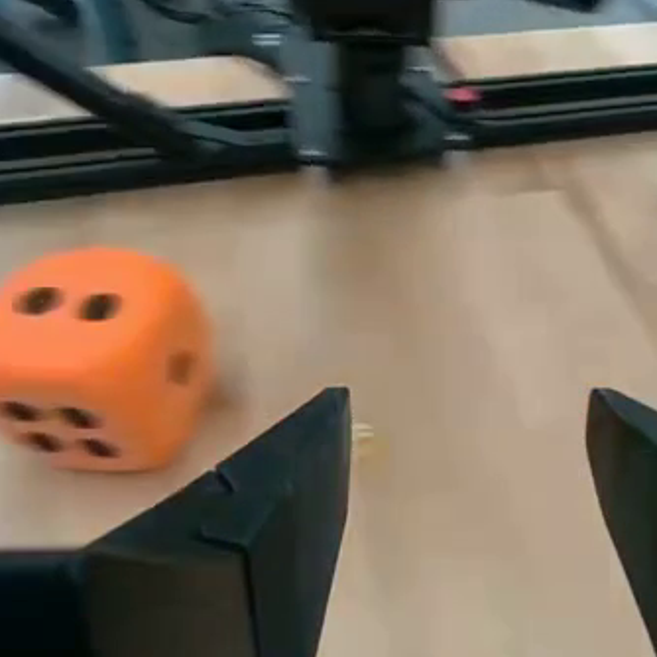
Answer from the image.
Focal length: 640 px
Measured against the claw, the orange die near (91,337) lies left.
Ignoring sideways offset, the orange die near (91,337) is ahead of the fingertips along the gripper's axis by 15 cm.
